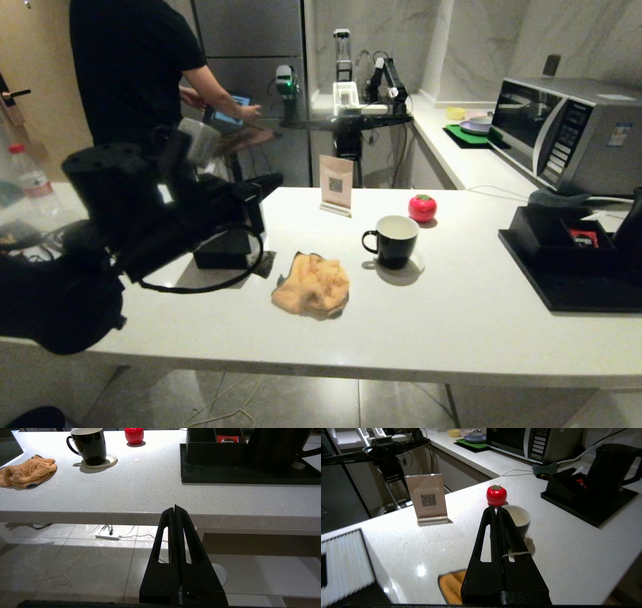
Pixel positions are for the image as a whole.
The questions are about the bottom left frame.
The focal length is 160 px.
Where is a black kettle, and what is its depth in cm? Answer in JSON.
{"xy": [276, 447], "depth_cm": 39.1}
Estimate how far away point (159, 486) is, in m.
0.39
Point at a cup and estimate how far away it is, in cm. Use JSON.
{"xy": [90, 446], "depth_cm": 45.2}
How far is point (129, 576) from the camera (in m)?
1.06
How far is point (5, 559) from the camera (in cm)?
121.1
